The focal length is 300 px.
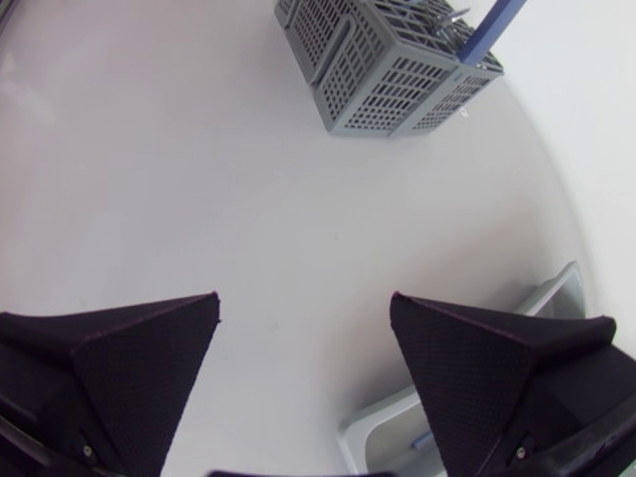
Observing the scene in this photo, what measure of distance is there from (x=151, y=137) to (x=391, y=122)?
0.682 feet

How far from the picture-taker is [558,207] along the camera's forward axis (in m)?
0.420

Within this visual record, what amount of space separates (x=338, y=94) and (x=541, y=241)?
0.362 metres

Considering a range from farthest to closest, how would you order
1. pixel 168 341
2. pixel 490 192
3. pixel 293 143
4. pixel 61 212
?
pixel 490 192 > pixel 293 143 > pixel 61 212 > pixel 168 341

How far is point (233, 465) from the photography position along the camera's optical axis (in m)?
0.158

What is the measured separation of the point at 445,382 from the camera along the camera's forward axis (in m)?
0.065

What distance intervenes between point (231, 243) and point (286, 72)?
18.4 centimetres

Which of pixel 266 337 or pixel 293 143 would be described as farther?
pixel 293 143

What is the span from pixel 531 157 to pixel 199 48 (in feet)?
1.765

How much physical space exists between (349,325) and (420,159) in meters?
0.187

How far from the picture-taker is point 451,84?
8.12 inches

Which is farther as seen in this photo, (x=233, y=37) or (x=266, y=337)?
(x=233, y=37)

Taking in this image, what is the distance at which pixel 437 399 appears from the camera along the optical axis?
0.068 metres

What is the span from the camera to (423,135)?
0.312m

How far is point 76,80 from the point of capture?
0.607ft

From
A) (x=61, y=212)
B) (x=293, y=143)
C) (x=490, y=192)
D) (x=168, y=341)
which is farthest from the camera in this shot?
(x=490, y=192)

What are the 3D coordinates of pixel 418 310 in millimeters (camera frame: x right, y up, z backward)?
(29, -21, -83)

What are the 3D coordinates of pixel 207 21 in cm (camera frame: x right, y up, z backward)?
(-12.2, 24.1, -25.6)

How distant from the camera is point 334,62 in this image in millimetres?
218

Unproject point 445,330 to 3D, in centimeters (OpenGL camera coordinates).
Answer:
(3.2, -2.3, -6.8)

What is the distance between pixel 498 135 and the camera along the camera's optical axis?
0.391m

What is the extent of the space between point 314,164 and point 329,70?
3.32 inches
